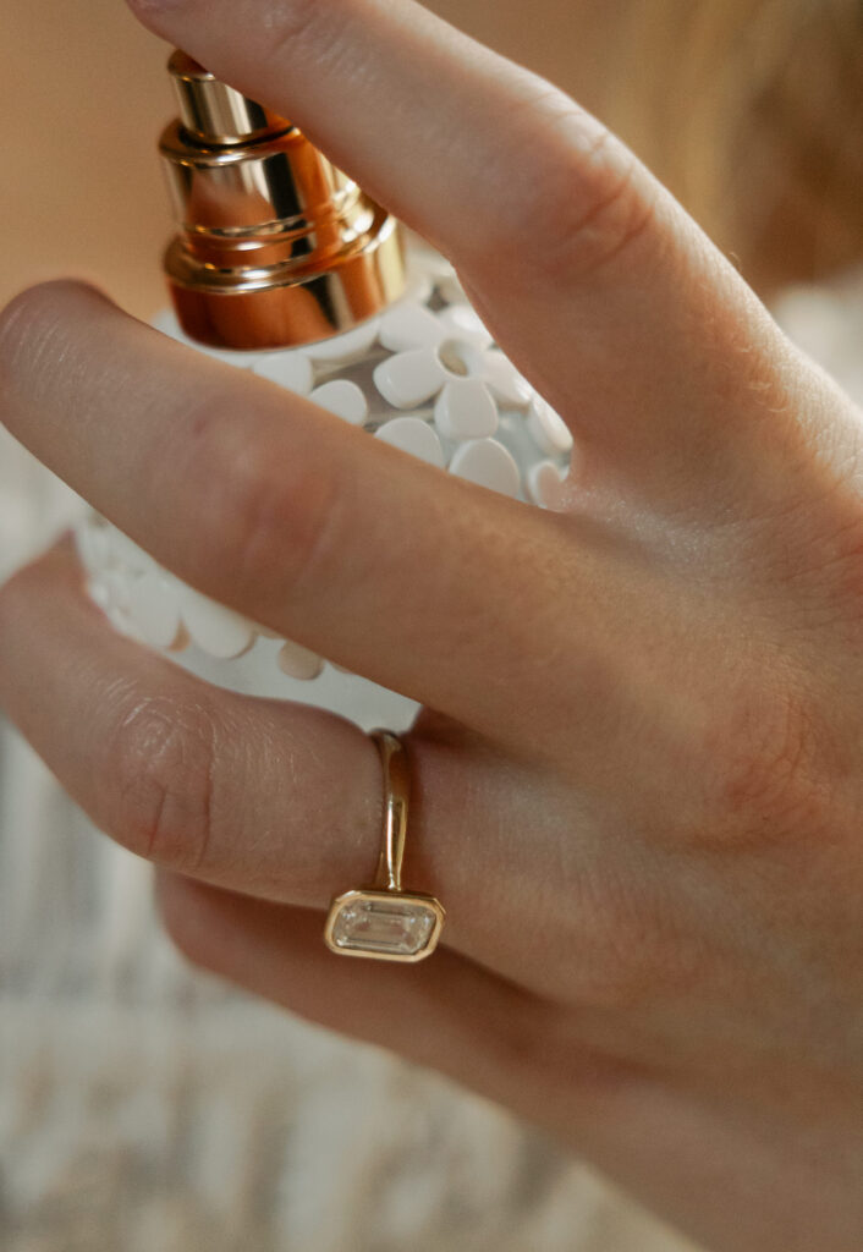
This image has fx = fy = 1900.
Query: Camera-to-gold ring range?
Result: 18.2 centimeters
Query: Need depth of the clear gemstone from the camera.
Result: 18.5 centimeters
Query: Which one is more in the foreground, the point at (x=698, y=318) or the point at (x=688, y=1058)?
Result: the point at (x=698, y=318)
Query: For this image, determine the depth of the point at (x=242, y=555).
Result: 16.5 centimeters
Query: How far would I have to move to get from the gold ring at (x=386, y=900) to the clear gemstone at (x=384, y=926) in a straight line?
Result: 0.4 centimeters
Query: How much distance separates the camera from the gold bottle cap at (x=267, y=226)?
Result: 18.4 centimeters
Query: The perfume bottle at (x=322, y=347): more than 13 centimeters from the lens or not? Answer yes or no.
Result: yes
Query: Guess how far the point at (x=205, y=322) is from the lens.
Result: 18.9 centimeters
